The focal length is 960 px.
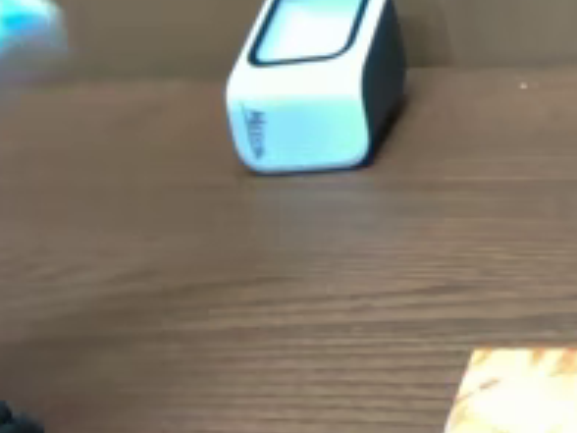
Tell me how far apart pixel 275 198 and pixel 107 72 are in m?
0.35

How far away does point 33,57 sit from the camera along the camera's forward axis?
14.59 inches

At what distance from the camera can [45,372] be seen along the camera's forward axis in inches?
19.81

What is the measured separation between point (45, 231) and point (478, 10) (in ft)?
1.03

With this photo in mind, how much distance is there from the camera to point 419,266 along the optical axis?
0.48m

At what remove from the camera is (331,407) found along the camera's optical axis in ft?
1.35

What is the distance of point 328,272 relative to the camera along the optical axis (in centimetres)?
50.2

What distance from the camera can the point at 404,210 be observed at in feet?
1.74

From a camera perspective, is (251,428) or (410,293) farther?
(410,293)

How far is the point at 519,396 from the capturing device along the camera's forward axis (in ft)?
1.10

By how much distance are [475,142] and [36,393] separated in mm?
269

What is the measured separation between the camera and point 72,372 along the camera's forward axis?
1.626ft

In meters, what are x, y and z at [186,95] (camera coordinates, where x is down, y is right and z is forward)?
(-0.096, -0.075, 0.790)

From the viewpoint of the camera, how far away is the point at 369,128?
22.96 inches

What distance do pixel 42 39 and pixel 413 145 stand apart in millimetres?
281

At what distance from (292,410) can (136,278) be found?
169mm

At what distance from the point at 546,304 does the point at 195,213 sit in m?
0.25

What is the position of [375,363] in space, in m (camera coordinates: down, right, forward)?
(0.063, 0.039, 0.425)

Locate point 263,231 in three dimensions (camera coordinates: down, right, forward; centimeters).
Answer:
(0.7, -1.1, 56.1)
